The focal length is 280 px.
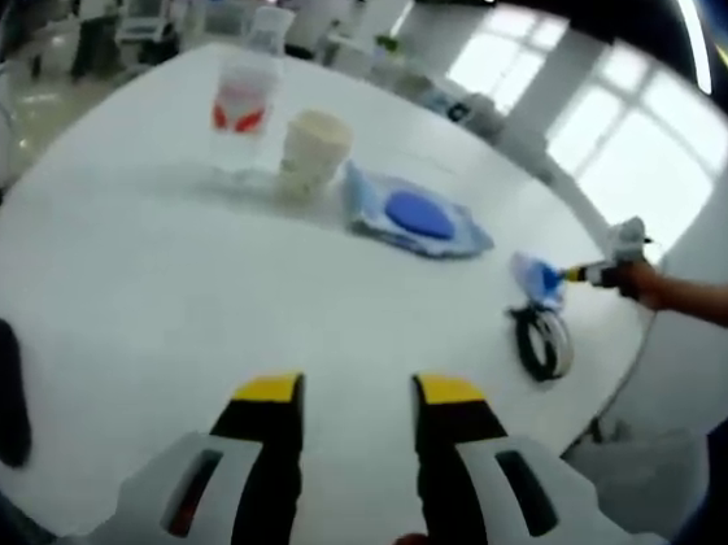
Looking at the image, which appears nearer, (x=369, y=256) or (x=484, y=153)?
(x=369, y=256)

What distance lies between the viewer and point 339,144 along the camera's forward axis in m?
0.223

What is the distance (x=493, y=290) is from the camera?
33.7 cm

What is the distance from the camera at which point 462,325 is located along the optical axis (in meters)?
0.267

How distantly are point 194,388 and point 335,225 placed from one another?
0.196 meters

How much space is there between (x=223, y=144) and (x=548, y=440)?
0.451 meters

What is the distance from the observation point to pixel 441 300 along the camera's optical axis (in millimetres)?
275

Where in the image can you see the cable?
(543, 343)

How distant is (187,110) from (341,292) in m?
0.343

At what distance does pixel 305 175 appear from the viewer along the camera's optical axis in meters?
0.245

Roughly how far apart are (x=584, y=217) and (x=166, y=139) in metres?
2.753

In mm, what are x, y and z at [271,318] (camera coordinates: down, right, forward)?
(32, -63, 182)

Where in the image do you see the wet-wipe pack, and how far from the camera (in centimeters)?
(414, 217), 33.1 centimeters

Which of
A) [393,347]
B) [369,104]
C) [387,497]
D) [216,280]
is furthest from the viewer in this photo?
[369,104]

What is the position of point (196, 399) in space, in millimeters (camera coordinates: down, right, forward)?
(74, -96, 126)

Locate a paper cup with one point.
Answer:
[313,149]

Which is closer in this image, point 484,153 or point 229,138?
point 229,138

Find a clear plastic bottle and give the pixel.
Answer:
(240, 116)

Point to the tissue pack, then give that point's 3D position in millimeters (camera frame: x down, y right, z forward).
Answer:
(531,277), at (10, 272, 391)

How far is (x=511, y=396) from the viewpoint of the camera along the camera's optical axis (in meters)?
0.237

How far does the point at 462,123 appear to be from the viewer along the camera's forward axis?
196.9 centimetres

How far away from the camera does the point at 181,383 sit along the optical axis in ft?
0.415
